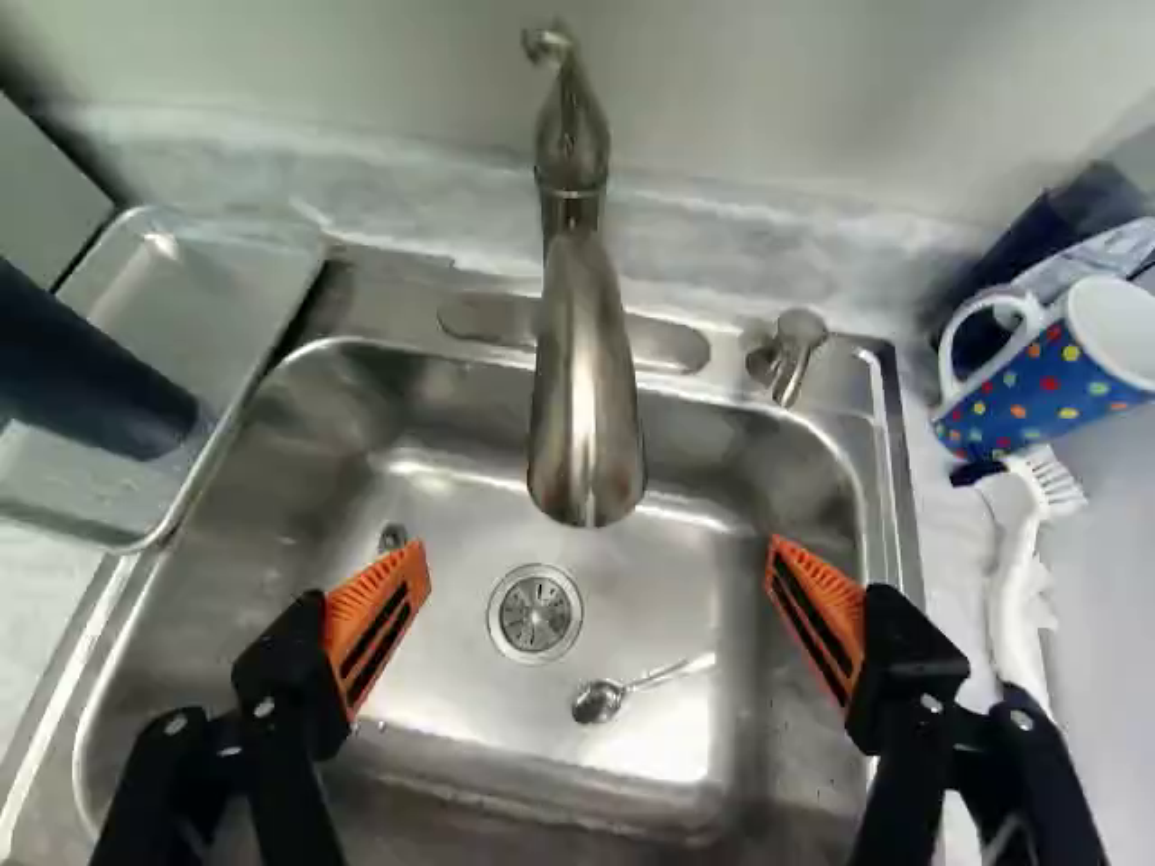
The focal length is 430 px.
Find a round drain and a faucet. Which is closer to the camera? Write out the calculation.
Round drain: pixel (535, 603), depth ≈ 52.2 cm
Faucet: pixel (587, 455), depth ≈ 16.4 cm
Depths: 16.4 < 52.2
Closer: faucet
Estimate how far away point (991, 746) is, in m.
0.10
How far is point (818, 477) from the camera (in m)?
0.41
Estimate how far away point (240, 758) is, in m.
0.09
